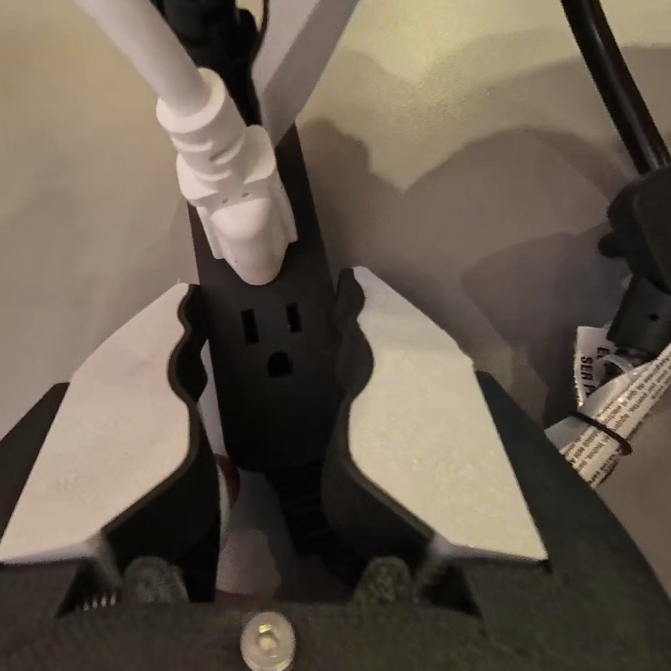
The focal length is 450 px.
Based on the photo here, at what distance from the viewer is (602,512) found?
0.073 meters

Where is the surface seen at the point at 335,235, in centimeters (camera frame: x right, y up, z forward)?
(-0.2, 3.5, 16.0)

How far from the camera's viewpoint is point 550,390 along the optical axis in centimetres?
15.1

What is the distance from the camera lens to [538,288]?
15.8 centimetres

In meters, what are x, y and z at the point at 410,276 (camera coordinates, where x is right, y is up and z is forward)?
(0.023, 0.021, 0.158)

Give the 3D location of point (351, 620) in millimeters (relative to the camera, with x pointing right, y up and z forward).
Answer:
(1, -32, 52)

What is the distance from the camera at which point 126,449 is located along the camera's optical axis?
0.234ft

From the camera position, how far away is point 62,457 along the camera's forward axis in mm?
69

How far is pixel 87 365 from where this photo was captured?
8.7cm

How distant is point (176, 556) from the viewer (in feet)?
0.236

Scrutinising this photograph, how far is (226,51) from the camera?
95mm

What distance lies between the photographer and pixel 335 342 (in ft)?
0.420
